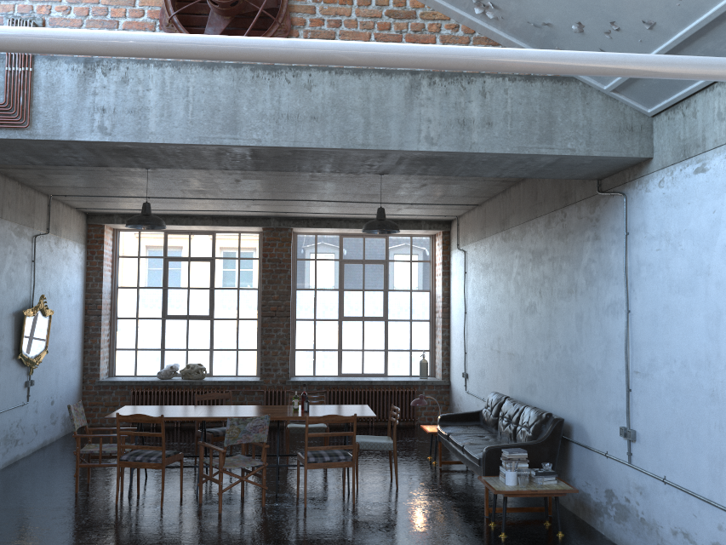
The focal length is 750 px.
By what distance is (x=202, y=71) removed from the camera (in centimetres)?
601

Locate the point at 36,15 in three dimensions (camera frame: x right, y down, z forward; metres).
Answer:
(-2.61, -2.05, 6.01)

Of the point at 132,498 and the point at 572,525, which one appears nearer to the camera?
the point at 572,525

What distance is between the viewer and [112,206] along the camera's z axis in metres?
13.0

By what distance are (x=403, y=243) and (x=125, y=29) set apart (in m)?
9.74

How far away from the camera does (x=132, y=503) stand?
830 cm

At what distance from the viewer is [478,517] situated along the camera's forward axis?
784 centimetres

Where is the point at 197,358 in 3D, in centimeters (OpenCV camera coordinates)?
(-323, 167, 1483)

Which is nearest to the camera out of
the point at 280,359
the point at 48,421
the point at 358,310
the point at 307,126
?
the point at 307,126

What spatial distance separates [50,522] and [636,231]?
6.27 m

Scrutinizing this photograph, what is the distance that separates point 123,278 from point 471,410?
716 centimetres

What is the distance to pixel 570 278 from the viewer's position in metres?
8.19

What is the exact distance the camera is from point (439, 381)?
47.1 feet

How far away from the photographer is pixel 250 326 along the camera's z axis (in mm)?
14962

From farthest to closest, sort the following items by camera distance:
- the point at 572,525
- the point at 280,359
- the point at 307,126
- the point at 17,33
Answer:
the point at 280,359, the point at 572,525, the point at 307,126, the point at 17,33

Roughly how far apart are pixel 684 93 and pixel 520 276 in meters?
4.56

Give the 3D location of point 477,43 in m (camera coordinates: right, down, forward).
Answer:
(0.97, -1.94, 6.34)

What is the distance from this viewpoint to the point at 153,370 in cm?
1475

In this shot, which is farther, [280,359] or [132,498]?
[280,359]

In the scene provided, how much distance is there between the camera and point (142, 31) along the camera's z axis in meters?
6.08

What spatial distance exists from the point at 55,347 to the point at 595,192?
8.92m

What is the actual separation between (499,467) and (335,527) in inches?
70.7
